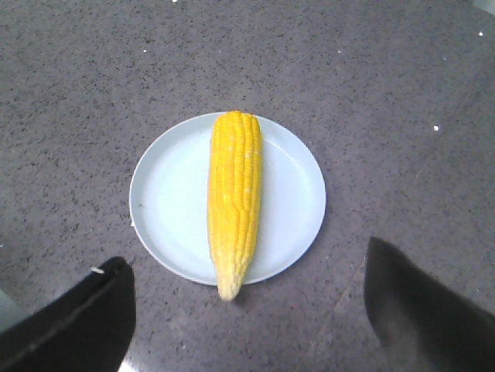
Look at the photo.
**Question:** If this picture were projected onto a translucent screen, which side would the plate at pixel (168,184) be on for someone watching from behind it: left or right?
**Answer:** right

**Question:** Suppose another picture is butted against this photo's left edge. Is the plate at pixel (168,184) nearer that shared border than the opposite edge?
**Answer:** yes

